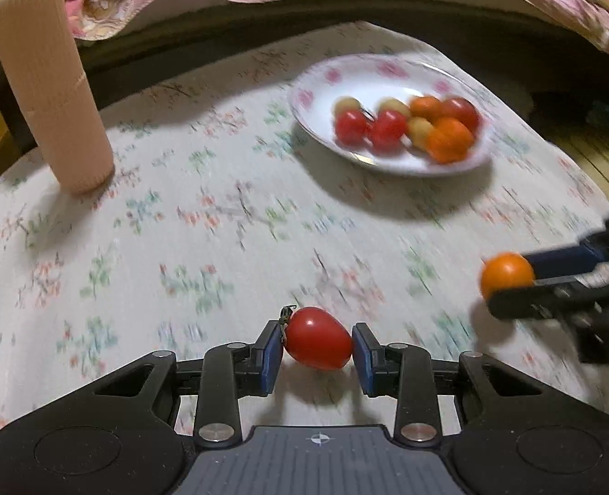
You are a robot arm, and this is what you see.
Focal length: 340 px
Prompt: For this photo, is the ribbed pink cylinder at (47,84) or the red tomato at (318,338) closer to the camera?
Response: the red tomato

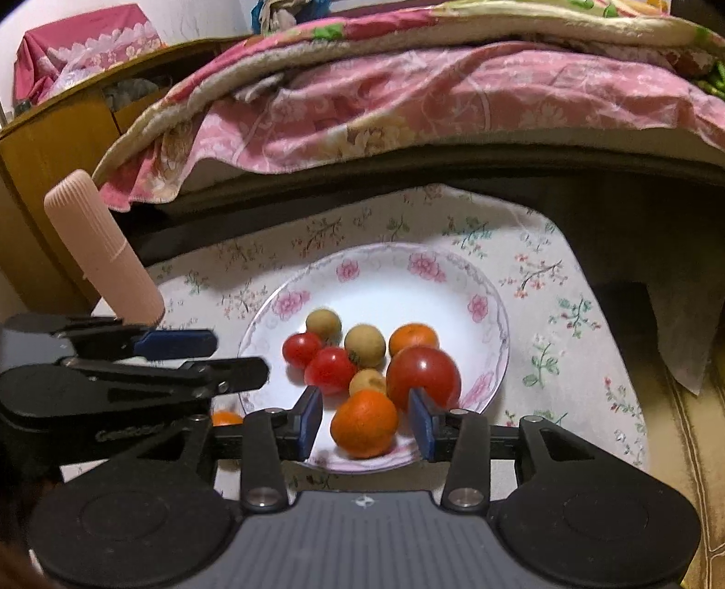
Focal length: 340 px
Prompt: For this photo, is the ribbed pale pink cylinder at (102,255) or point (420,386) closer to the camera?
Response: point (420,386)

